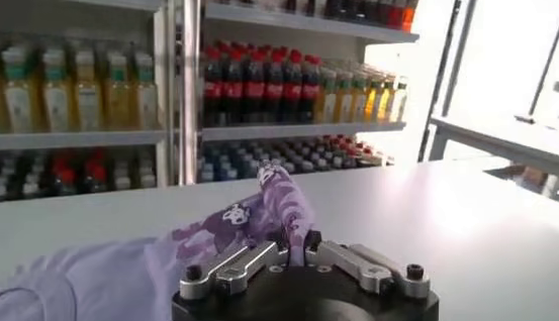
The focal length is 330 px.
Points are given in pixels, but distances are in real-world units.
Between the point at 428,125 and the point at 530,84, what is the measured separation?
218.7 cm

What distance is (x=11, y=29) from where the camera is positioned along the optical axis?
39.21 inches

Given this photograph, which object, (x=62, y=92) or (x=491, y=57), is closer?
(x=62, y=92)

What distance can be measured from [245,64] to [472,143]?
81.0 cm

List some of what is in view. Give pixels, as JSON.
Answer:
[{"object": "cloth", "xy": [130, 279]}]

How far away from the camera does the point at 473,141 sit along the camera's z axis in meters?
1.136

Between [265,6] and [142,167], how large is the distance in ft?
2.120

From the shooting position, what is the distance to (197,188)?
0.483 meters

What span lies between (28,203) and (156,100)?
1.890 feet

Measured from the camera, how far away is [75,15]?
1050mm

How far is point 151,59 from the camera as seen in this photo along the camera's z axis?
0.904 meters

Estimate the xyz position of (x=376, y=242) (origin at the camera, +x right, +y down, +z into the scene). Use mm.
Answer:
(117, 100, 407)

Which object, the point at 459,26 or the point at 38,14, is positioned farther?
the point at 459,26

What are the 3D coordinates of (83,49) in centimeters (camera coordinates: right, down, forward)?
(-53.4, -30.1, 88.7)

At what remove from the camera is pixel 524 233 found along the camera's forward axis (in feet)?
1.573

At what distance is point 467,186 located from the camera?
62.6 cm

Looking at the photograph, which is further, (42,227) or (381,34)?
(381,34)

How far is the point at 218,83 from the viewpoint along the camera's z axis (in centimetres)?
99.5
